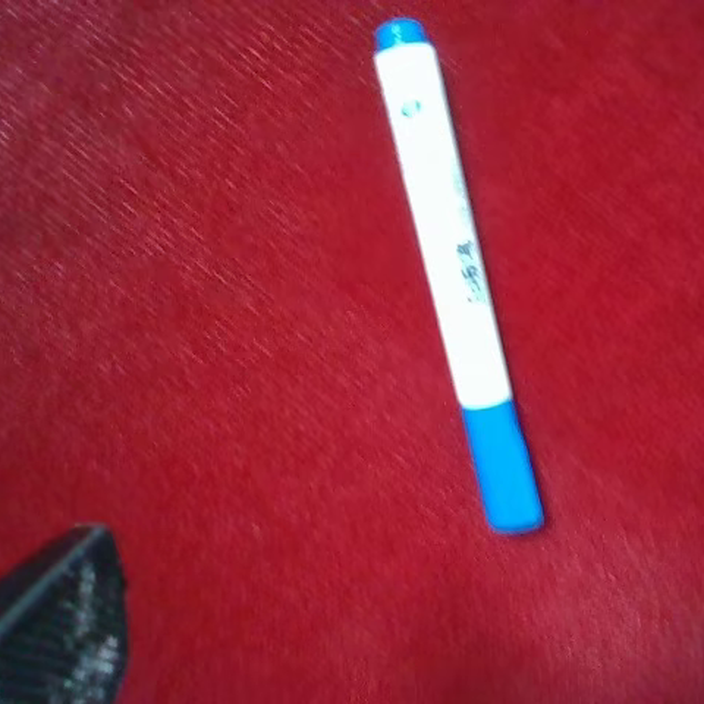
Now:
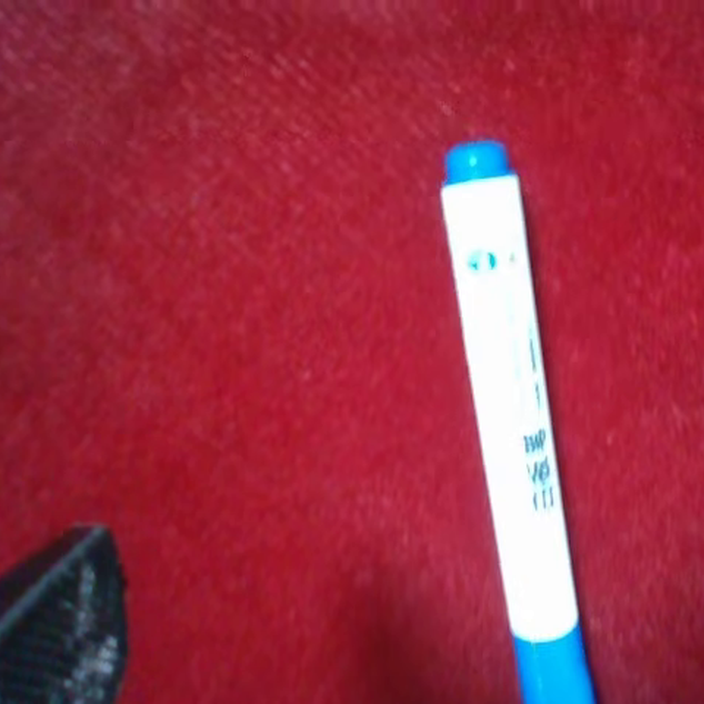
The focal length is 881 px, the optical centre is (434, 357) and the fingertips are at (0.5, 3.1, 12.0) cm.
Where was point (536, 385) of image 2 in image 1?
[461, 206]
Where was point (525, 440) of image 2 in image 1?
[458, 247]
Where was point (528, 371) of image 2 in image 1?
[454, 195]
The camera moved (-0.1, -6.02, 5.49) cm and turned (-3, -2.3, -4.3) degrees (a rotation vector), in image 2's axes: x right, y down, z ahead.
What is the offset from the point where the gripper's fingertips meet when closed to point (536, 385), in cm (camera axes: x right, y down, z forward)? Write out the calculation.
Match in image 1: (461, 206)
Lens distortion: small
Corrected for the turn = (461, 206) rotated by (3, 2.3, 4.3) degrees = (510, 162)
Shift in y = 162 - 385 = -223 px
Pixels from centre = 162 - 357 = -195 px
Depth = (focal length * move down - pixels from centre * move ahead) / shift = (881 * (-6.02) - (-195) * 5.49) / (-223) = (-5303.62 - (-1070.55)) / (-223) = -4233.07 / (-223) = 19.0 cm
Right of the camera = (x - centre x) * depth / focal length = (536 - 434) * 19.0 / 881 = 2.2 cm
Down from the camera = (y - centre y) * depth / focal length = (385 - 357) * 19.0 / 881 = 0.6 cm
Offset = (right, down, depth) - fingertips = (2.2, 0.6, 19.0) - (0.5, 3.1, 12.0) = (1.7, -2.5, 7.0) cm
If I closed now, would that point be between the fingertips? no
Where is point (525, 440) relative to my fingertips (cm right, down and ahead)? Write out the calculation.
Match in image 1: (458, 247)
Lens distortion: small
Corrected for the turn = (458, 247) rotated by (3, 2.3, 4.3) degrees = (504, 203)
Shift in y = 203 - 440 = -237 px
Pixels from centre = 203 - 357 = -154 px
Depth = (focal length * move down - pixels from centre * move ahead) / shift = (881 * (-6.02) - (-154) * 5.49) / (-237) = (-5303.62 - (-845.46)) / (-237) = -4458.16 / (-237) = 18.8 cm
Right of the camera = (x - centre x) * depth / focal length = (525 - 434) * 18.8 / 881 = 1.9 cm
Down from the camera = (y - centre y) * depth / focal length = (440 - 357) * 18.8 / 881 = 1.8 cm
Offset = (right, down, depth) - fingertips = (1.9, 1.8, 18.8) - (0.5, 3.1, 12.0) = (1.4, -1.3, 6.8) cm
If I closed now, would that point be between the fingertips? no
